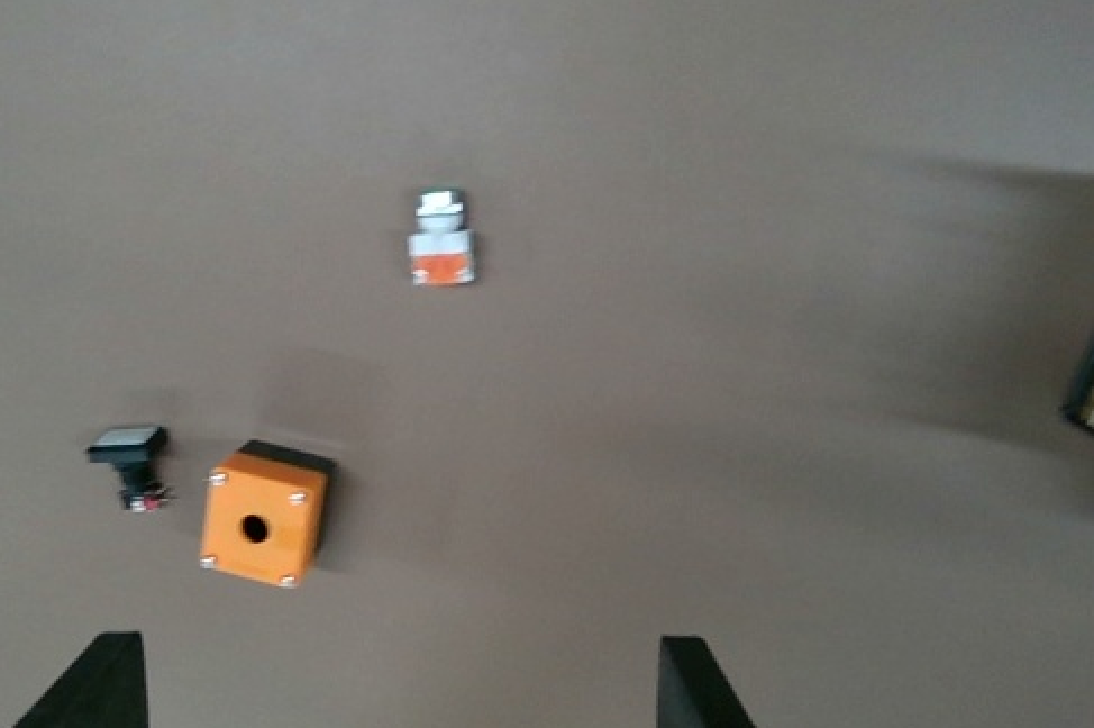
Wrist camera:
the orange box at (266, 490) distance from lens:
59.8 cm
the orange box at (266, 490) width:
7.9 cm
